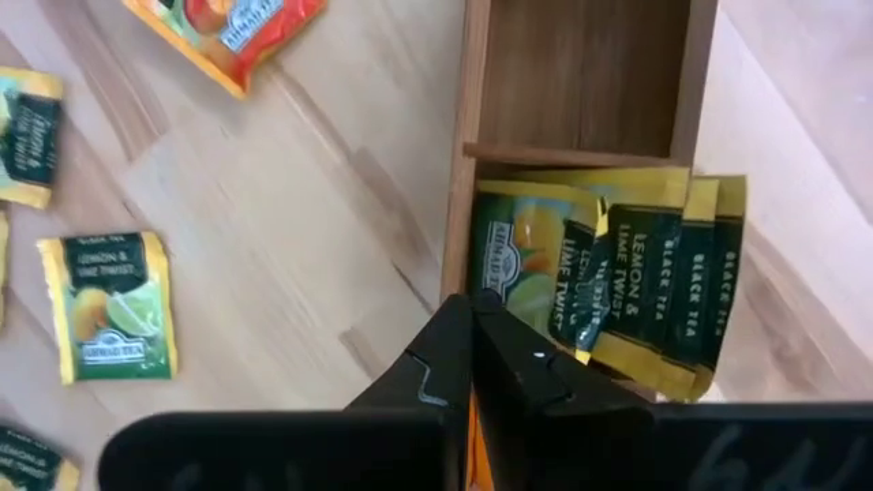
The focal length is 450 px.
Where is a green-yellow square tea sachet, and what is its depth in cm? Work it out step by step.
Pixel: (107, 270)
Endpoints: (101, 236), (115, 378)
Size in pixels = sqrt((115 - 101)**2 + (378 - 236)**2) = 143 px
Physical size ~ 7.3 cm
Depth = focal length * physical size / size in pixels = 450 * 7.3 / 143 = 23.0 cm
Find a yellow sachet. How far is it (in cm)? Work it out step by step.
Pixel: (32, 89)
Endpoints: (31, 71), (31, 205)
Size in pixels = 205 - 71 = 134 px
Physical size ~ 6.5 cm
Depth = focal length * physical size / size in pixels = 450 * 6.5 / 134 = 21.8 cm
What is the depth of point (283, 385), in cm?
22.3
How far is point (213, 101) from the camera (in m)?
0.208
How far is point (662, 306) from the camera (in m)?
0.124
